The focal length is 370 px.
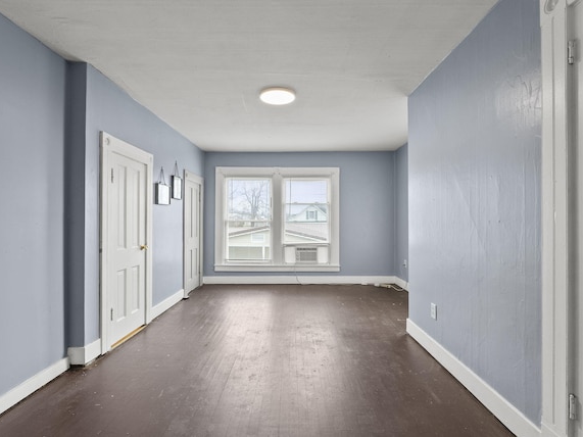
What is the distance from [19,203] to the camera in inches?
99.3

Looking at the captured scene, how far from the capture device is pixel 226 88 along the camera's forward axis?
3701 millimetres

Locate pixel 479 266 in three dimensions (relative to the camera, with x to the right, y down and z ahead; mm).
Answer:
(1258, 325, 2508)

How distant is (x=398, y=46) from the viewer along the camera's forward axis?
2848 mm

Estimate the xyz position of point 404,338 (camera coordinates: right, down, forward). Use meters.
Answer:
(1.16, 1.23, 3.82)

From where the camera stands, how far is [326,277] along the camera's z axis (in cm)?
702

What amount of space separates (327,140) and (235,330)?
3.41m

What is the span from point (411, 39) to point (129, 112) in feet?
9.32

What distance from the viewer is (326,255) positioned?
7.06 metres

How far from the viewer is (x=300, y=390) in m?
2.63

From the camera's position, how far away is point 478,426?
7.17 ft

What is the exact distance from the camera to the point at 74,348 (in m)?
3.04

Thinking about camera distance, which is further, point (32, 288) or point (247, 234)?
point (247, 234)

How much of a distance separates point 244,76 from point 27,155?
1.85m

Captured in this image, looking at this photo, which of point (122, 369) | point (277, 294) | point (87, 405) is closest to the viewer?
point (87, 405)

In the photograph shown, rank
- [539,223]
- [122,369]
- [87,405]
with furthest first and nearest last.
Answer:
1. [122,369]
2. [87,405]
3. [539,223]

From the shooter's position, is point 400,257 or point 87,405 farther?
point 400,257

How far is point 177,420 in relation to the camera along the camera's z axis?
2241 millimetres

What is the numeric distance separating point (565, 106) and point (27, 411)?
346 cm

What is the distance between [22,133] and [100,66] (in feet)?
3.22

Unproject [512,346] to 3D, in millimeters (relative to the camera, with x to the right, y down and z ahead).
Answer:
(1260, 733, 2141)

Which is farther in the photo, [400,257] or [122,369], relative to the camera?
[400,257]

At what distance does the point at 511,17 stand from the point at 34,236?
341 centimetres
